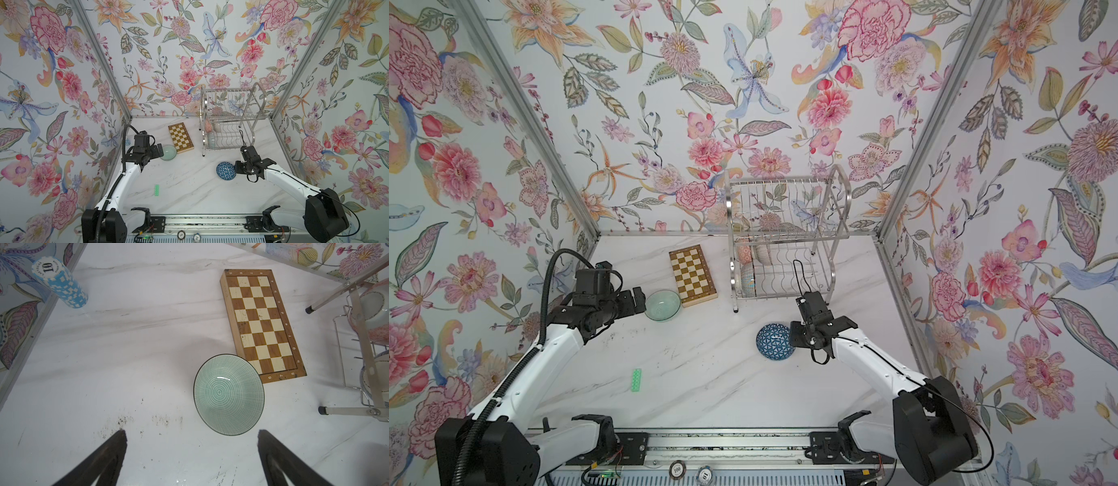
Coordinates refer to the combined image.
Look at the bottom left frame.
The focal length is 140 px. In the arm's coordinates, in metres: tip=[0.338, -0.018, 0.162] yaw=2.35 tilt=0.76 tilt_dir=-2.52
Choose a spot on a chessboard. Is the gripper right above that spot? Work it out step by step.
Chessboard: at (260, 323)
Going straight down, the gripper lands at: (178, 417)
Offset right in the picture: about 0.163 m
Offset up in the picture: about 0.169 m
Picture right, in the arm's axes = (cos(yaw), sin(yaw)) = (cos(2.35), sin(2.35)) = (-0.703, 0.711)
Picture up, in the arm's axes = (-sin(yaw), cos(yaw)) = (-0.711, -0.703)
Move = offset right * picture right + offset up * picture up = 0.163 * (-0.703, 0.711) + 0.169 * (-0.711, -0.703) = (-0.235, -0.003) m
Goal = tip + move = (0.338, -0.018) + (-0.235, -0.003) = (0.103, -0.021) m
Length of the move = sqrt((-0.235)^2 + (-0.003)^2) = 0.235 m
Lined up (within 0.02 m)? 0.235 >= 0.02, so no
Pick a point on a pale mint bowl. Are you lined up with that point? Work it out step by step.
Pale mint bowl: at (228, 394)
Going straight down, the gripper lands at: (178, 417)
Offset right in the picture: about 0.090 m
Offset up in the picture: about 0.037 m
Picture right, in the arm's axes = (cos(yaw), sin(yaw)) = (cos(2.35), sin(2.35)) = (-0.703, 0.711)
Picture up, in the arm's axes = (-sin(yaw), cos(yaw)) = (-0.711, -0.703)
Move = offset right * picture right + offset up * picture up = 0.090 * (-0.703, 0.711) + 0.037 * (-0.711, -0.703) = (-0.090, 0.038) m
Goal = tip + move = (0.338, -0.018) + (-0.090, 0.038) = (0.248, 0.020) m
Length of the move = sqrt((-0.090)^2 + 0.038^2) = 0.098 m
Lined up (within 0.02 m)? 0.098 >= 0.02, so no
